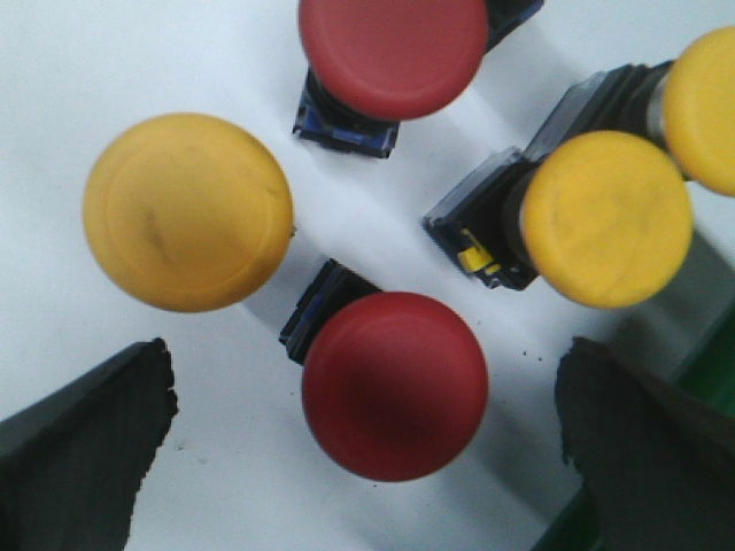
<question>Would tapping the yellow button at pixel x=190, y=211 from the right move it closer to the middle of the image?</question>
<answer>no</answer>
<question>Would it be false to say the red button at pixel x=394, y=60 is to the left of the yellow button at pixel x=190, y=211 from the camera's view?</question>
<answer>yes</answer>
